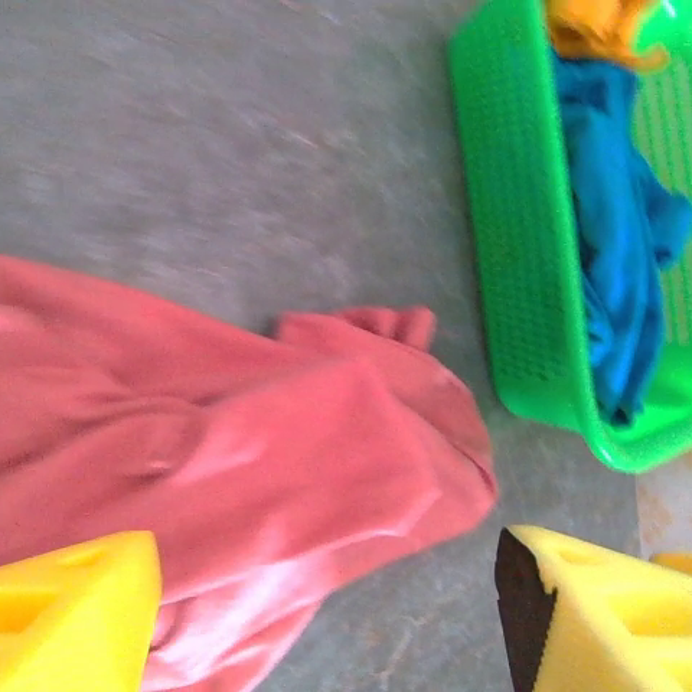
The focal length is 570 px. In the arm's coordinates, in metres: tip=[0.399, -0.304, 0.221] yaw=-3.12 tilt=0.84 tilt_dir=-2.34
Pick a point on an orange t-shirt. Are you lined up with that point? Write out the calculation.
Orange t-shirt: at (591, 29)
Spot straight below the gripper: (76, 471)
Error right in the picture: about 0.305 m
Error up in the picture: about 0.271 m
Picture right, in the arm's axes = (cos(yaw), sin(yaw)) = (cos(-3.12), sin(-3.12)) = (-1.000, -0.022)
Picture up, in the arm's axes = (-sin(yaw), cos(yaw)) = (0.022, -1.000)
Move = error right * picture right + error up * picture up = 0.305 * (-1.000, -0.022) + 0.271 * (0.022, -1.000) = (-0.299, -0.278) m
New position = tip + move = (0.399, -0.304) + (-0.299, -0.278) = (0.100, -0.582) m
Distance to move = sqrt((-0.299)^2 + (-0.278)^2) = 0.408 m
Lined up (within 0.02 m)? 0.408 >= 0.02, so no
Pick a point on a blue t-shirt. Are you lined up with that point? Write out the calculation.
Blue t-shirt: at (614, 216)
Spot straight below the gripper: (76, 471)
Error right in the picture: about 0.291 m
Error up in the picture: about 0.136 m
Picture right, in the arm's axes = (cos(yaw), sin(yaw)) = (cos(-3.12), sin(-3.12)) = (-1.000, -0.022)
Picture up, in the arm's axes = (-sin(yaw), cos(yaw)) = (0.022, -1.000)
Move = error right * picture right + error up * picture up = 0.291 * (-1.000, -0.022) + 0.136 * (0.022, -1.000) = (-0.288, -0.142) m
New position = tip + move = (0.399, -0.304) + (-0.288, -0.142) = (0.111, -0.446) m
Distance to move = sqrt((-0.288)^2 + (-0.142)^2) = 0.321 m
Lined up (within 0.02 m)? 0.321 >= 0.02, so no
